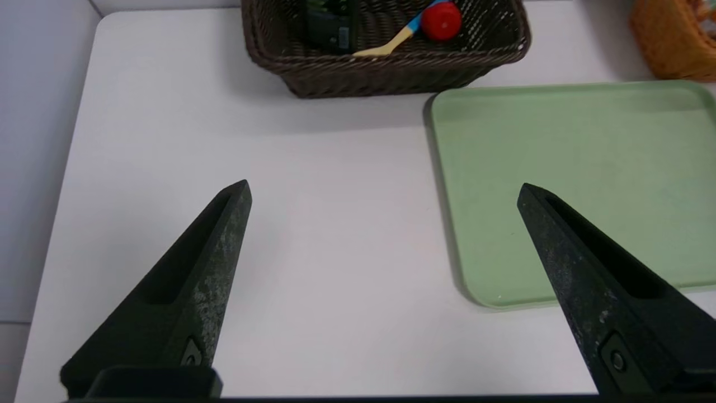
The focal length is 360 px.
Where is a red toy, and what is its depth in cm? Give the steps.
Position in the image: (441, 23)
Opposite edges: (420, 21), (461, 21)
Size in the image = 461 - 420 = 41 px
Physical size: about 5.0 cm
Depth = focal length * physical size / size in the image = 360 * 5.0 / 41 = 43.9 cm
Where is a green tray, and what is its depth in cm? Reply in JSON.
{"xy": [610, 143], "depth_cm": 44.6}
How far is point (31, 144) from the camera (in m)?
0.396
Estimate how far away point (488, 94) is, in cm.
46.3
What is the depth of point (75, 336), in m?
0.344
